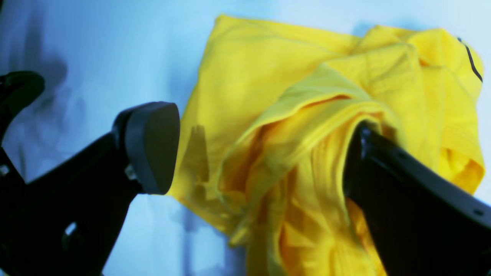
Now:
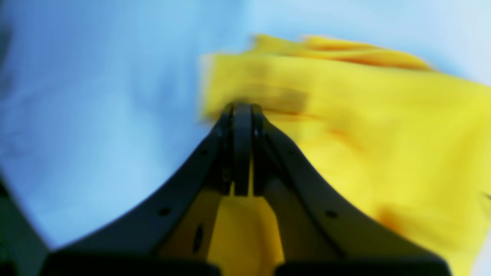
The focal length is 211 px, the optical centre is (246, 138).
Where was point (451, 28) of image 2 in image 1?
out of view
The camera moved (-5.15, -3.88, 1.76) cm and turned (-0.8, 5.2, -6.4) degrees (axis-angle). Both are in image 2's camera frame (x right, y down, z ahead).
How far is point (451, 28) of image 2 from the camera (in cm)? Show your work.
Same point in image 1: out of view, so can't triangulate
Depth ~ 16.4 cm
